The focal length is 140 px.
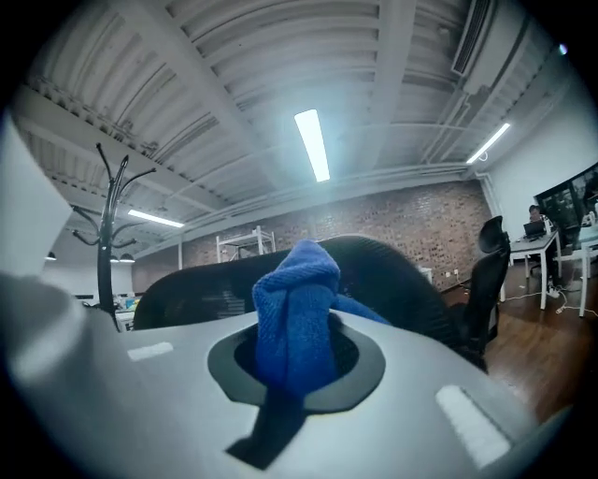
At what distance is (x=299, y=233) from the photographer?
2902 millimetres

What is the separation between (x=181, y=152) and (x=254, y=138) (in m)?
1.165

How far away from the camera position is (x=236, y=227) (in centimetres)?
335.5

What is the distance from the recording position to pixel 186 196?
2.121 metres

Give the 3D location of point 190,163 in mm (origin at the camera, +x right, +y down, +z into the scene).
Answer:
(-1795, -1195, 1777)

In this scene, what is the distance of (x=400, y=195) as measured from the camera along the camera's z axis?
2.503 metres

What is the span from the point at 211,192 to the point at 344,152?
278.8cm

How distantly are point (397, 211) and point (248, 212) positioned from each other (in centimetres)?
328.3

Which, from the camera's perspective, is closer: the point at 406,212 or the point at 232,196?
the point at 406,212

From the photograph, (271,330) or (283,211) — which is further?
(283,211)

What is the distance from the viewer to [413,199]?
2.423 m

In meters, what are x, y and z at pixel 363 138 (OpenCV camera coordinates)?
(1.003, -1.565, 1.872)

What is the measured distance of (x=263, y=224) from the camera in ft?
10.374

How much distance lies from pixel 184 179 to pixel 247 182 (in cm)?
121.3

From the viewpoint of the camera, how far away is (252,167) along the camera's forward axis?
2.291 m

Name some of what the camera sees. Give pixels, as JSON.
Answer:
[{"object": "bunched blue microfibre cloth", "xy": [293, 314]}]

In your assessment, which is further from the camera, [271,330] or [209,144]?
[209,144]

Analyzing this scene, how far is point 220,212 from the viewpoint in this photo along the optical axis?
2.915 meters
